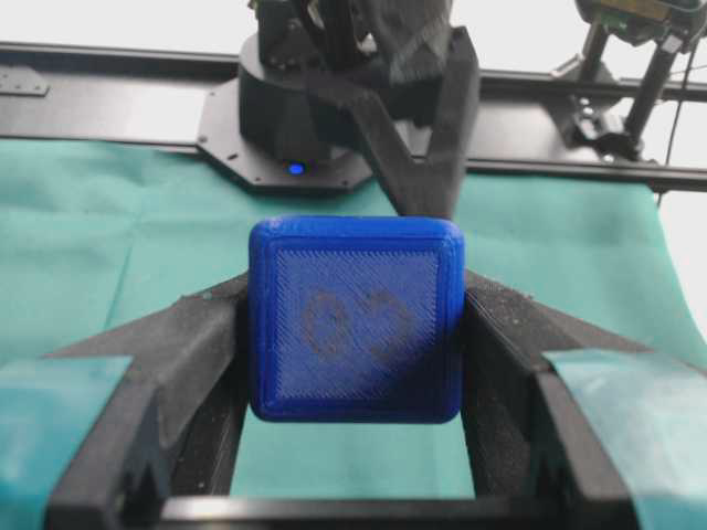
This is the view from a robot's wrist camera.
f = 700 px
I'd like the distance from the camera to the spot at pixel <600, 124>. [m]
0.729 metres
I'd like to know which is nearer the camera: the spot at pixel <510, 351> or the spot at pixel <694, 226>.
the spot at pixel <510, 351>
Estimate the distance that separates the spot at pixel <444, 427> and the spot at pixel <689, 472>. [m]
0.398 metres
